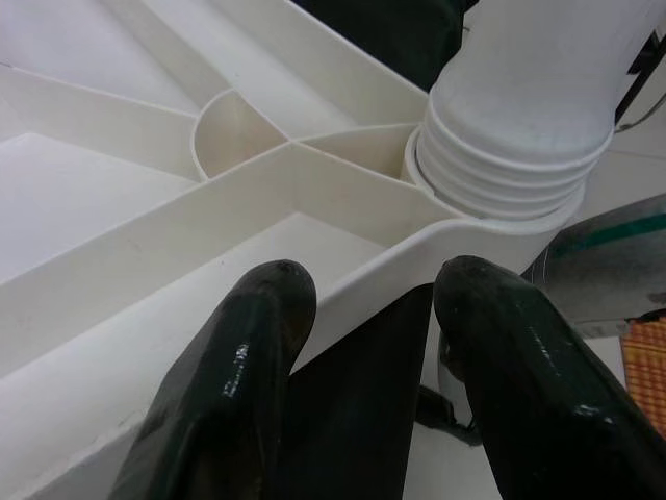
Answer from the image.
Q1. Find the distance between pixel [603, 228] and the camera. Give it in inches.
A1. 12.3 inches

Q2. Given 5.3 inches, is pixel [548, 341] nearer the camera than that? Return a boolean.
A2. true

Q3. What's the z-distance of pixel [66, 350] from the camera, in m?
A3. 0.139 meters

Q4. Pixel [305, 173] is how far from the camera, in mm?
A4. 167 millimeters

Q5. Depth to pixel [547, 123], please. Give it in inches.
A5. 4.7 inches

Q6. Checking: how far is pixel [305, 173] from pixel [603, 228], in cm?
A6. 25.7 centimeters

